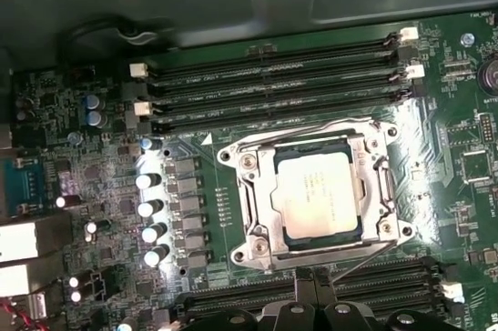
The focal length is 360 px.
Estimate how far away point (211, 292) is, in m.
0.195
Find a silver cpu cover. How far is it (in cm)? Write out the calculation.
Location: (316, 182)
Endpoints: (241, 207), (391, 182)
Span in pixels = √((391 − 241)² + (207 − 182)²) = 152 px
Real span ≈ 8.3 cm
Depth = focal length × real span / span in pixels = 360 × 8.3 / 152 = 19.7 cm
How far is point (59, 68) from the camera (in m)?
0.201
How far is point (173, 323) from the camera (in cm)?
18.0
